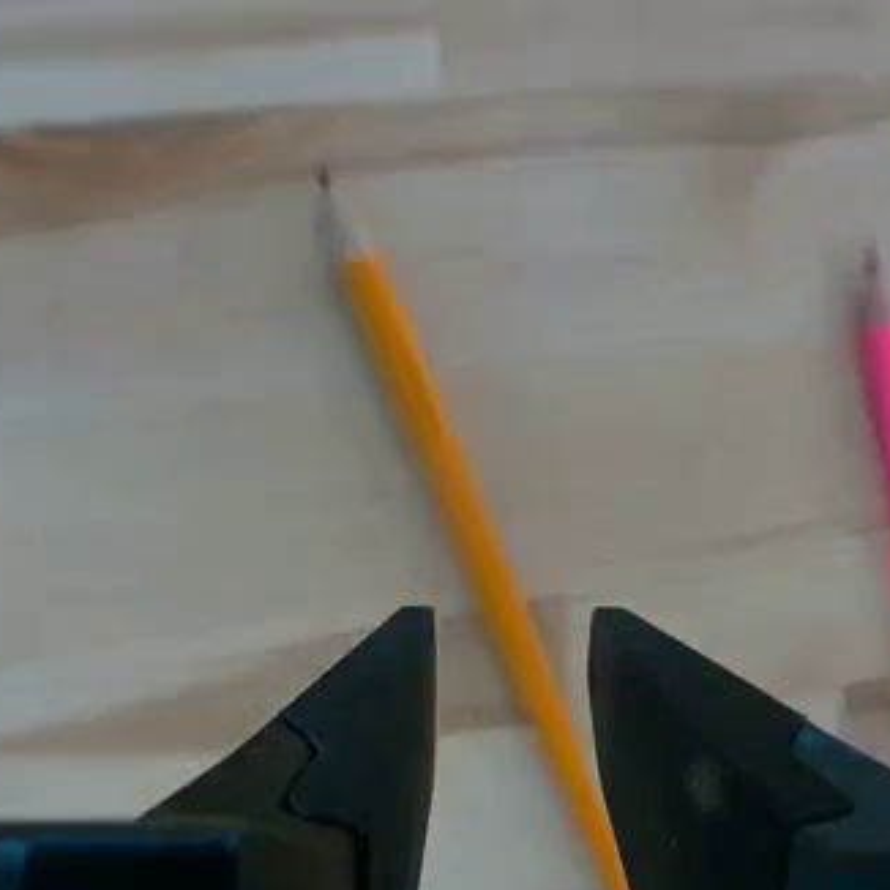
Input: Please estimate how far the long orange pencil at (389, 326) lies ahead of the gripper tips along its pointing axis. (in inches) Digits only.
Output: 2.2
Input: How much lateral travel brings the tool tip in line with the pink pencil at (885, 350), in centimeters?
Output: 7.7 to the right
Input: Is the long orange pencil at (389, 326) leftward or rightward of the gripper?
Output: left
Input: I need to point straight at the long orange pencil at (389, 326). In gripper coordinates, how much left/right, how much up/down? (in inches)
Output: 0.8 to the left, then 1.2 up
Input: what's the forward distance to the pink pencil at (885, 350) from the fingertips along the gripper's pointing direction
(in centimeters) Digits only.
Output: 7.9
